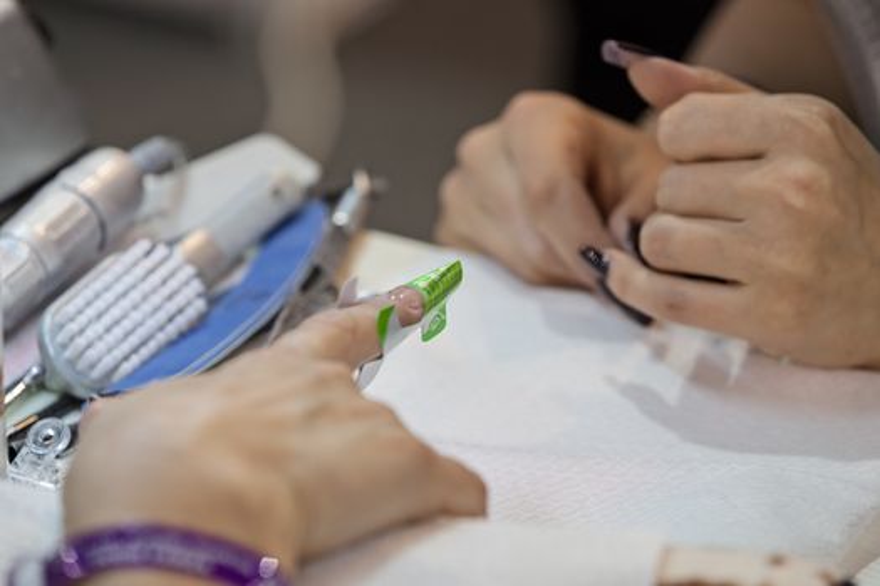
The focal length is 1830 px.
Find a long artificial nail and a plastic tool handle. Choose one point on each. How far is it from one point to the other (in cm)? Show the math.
Long artificial nail: at (624, 54), depth ≈ 69.9 cm
Plastic tool handle: at (242, 223), depth ≈ 76.7 cm
Gap across the image ≈ 16.5 cm
Depth gap = 76.7 - 69.9 = 6.8 cm
Straight-line distance = √(gap across the image² + depth gap²) = √(16.5² + 6.8²) = 17.8 cm
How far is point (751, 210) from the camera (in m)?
0.667
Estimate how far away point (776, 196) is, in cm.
66.1
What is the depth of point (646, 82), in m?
0.702
